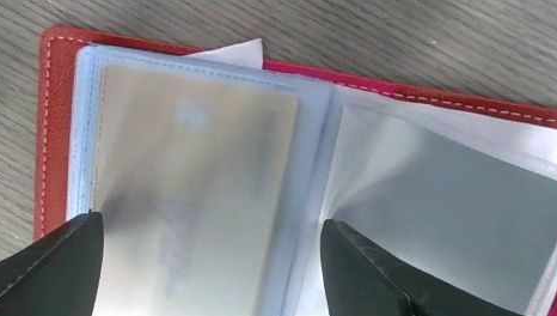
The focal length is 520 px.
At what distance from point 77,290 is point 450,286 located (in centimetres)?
8.4

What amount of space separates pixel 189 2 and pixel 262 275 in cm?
8.0

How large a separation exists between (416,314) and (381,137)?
0.217 ft

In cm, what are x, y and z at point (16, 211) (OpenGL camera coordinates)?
(-8.8, -1.8, -16.4)

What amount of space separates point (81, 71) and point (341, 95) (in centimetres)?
7.3

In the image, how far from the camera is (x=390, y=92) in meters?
0.147

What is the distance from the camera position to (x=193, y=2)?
14.4cm

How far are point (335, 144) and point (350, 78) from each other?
0.019m

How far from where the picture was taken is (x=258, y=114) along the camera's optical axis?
13.9cm

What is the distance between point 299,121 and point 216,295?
0.057 meters

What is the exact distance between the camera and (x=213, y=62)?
14.3 cm

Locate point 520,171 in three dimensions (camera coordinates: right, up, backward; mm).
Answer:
(61, -4, -138)

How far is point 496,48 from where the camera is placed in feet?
0.471

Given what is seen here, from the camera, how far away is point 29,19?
0.147m

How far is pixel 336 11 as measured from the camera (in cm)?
14.3

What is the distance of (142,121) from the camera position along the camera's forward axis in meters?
0.141

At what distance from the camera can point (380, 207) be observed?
5.74 inches

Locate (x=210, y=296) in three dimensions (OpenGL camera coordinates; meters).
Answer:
(-0.021, -0.041, -0.152)
